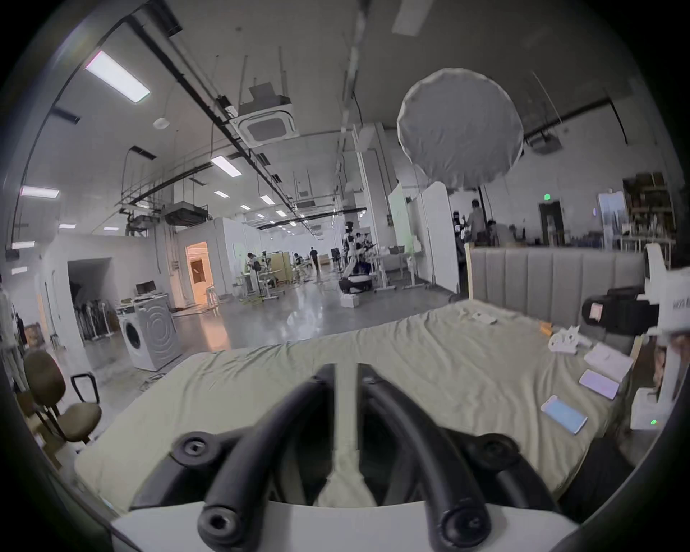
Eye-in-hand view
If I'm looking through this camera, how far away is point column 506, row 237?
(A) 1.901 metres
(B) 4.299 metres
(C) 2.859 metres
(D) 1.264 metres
C
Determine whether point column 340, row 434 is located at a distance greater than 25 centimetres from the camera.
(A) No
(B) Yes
B
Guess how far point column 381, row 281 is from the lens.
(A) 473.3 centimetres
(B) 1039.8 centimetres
A
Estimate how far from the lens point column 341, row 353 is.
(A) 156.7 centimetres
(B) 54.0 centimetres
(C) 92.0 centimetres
C
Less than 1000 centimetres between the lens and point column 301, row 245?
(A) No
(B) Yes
B
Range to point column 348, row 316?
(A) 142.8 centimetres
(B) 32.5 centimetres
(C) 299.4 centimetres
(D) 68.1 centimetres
C
